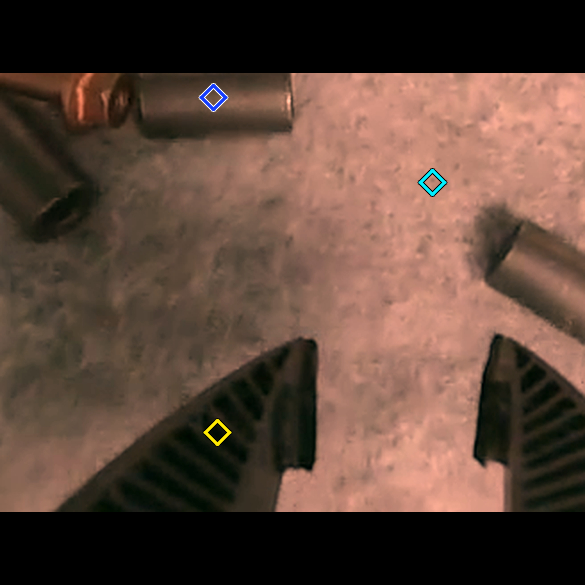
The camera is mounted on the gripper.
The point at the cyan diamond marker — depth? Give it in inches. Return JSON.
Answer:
{"estimate_in": 7.5}
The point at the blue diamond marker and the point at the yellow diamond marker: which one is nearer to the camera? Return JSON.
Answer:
{"estimate": "point at the yellow diamond marker"}
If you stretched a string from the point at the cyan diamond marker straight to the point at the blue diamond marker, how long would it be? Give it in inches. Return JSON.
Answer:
{"estimate_in": 2.2}
